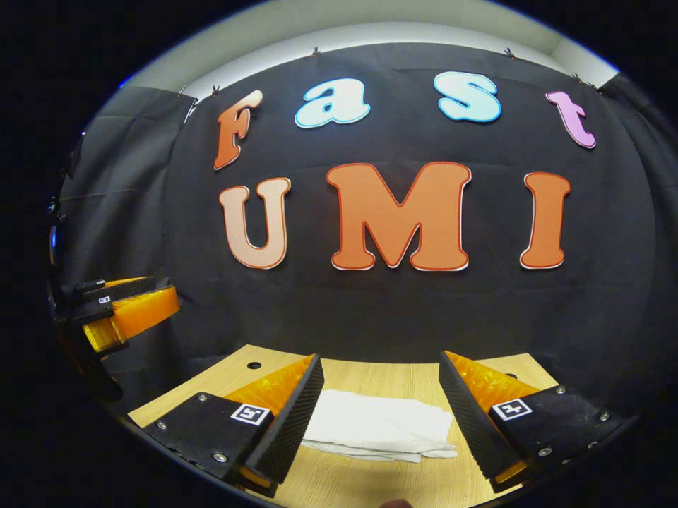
How much farther the surface at (515, 266) is than the folded trousers at (381, 425) from the camera: 130 millimeters.
In camera coordinates, the surface at (263, 135) has a depth of 612 millimeters.
The camera is separated from the surface at (261, 222) by 691 millimeters.
The depth of the surface at (500, 370) is 476 millimeters.
